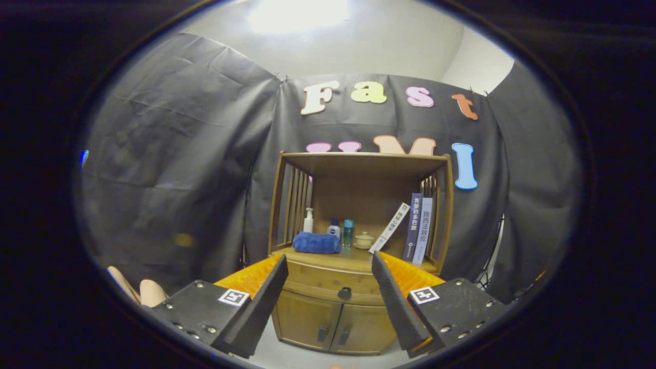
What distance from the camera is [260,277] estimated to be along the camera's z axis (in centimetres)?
9.5

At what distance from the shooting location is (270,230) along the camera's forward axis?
1.675ft

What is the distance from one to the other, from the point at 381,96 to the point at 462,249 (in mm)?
1220

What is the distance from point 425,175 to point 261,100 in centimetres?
114.0

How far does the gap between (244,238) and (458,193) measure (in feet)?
4.025

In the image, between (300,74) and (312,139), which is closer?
(312,139)

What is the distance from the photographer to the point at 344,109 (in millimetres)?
965

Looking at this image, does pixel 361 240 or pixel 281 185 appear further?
pixel 361 240

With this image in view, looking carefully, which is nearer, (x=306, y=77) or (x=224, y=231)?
(x=224, y=231)

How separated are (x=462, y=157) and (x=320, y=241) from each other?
3.081 feet

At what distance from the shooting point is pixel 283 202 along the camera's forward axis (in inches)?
33.96

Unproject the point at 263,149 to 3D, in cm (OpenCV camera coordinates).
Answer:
(-40.9, -28.7, 92.3)

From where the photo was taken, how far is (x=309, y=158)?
56.6 centimetres

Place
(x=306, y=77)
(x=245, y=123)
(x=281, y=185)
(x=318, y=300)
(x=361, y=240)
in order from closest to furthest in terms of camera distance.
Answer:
(x=318, y=300) → (x=281, y=185) → (x=361, y=240) → (x=245, y=123) → (x=306, y=77)

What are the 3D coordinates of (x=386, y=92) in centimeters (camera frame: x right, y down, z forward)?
(38.5, -80.4, 94.3)

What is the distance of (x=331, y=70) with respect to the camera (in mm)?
1105

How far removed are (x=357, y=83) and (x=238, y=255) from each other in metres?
1.547

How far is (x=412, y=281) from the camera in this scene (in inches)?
3.44

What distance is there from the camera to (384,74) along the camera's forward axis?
99.4 centimetres

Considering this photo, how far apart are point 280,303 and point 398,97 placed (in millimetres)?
1437

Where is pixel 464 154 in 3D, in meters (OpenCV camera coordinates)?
(0.796, -0.259, 0.751)

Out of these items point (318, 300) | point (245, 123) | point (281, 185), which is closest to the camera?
point (318, 300)

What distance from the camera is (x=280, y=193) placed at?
0.560 metres
